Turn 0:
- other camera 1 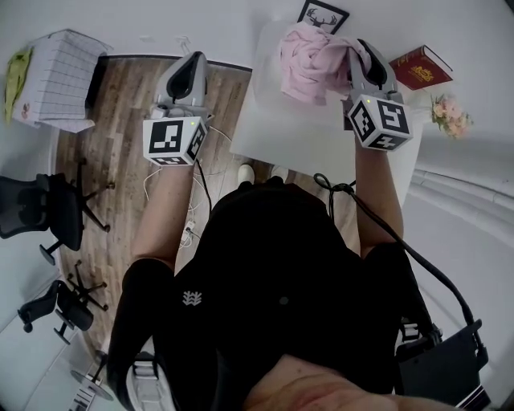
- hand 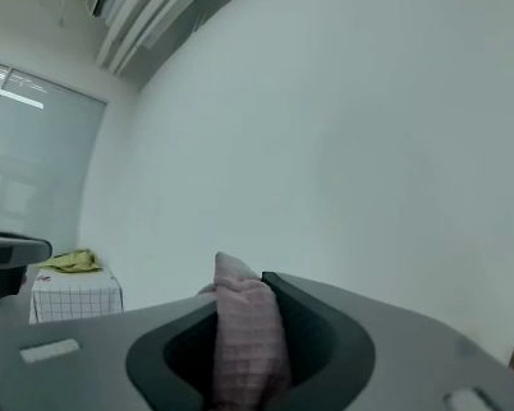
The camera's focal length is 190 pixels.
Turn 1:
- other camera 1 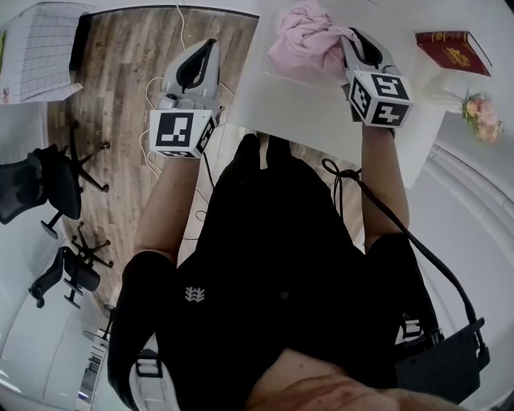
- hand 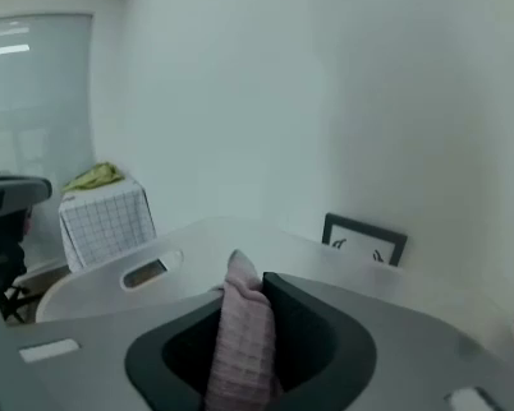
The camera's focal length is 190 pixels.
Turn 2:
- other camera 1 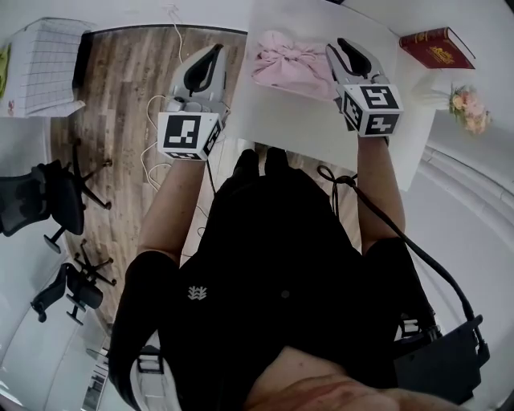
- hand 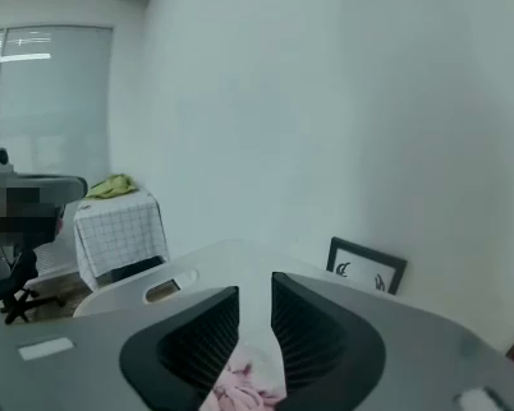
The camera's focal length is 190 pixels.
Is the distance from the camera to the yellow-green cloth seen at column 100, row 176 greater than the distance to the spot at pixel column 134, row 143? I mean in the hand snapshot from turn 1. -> yes
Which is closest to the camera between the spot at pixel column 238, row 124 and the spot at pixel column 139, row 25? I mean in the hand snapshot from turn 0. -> the spot at pixel column 238, row 124
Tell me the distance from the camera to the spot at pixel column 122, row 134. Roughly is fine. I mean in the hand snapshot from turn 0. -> approx. 155 cm
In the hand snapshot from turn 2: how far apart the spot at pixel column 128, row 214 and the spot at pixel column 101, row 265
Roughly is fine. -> approx. 46 cm
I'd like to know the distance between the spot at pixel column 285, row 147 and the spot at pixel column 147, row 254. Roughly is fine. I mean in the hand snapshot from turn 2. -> approx. 146 cm
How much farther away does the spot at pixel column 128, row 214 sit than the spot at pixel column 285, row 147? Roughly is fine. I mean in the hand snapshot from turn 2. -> approx. 80 cm
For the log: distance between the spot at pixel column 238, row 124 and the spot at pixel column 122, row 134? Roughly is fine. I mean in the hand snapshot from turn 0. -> approx. 161 cm
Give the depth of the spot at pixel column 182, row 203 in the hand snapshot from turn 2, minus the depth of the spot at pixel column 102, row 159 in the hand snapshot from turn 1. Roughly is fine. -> -48 cm
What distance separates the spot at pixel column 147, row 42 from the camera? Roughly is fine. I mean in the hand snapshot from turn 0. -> approx. 123 cm
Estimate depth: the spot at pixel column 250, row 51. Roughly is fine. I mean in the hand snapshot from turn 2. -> approx. 44 cm
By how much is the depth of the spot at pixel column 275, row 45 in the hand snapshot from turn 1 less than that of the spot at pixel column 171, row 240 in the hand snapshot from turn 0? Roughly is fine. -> 42 cm
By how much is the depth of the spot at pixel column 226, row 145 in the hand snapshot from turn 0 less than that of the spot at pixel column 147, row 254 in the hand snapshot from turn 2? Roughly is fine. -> 80 cm
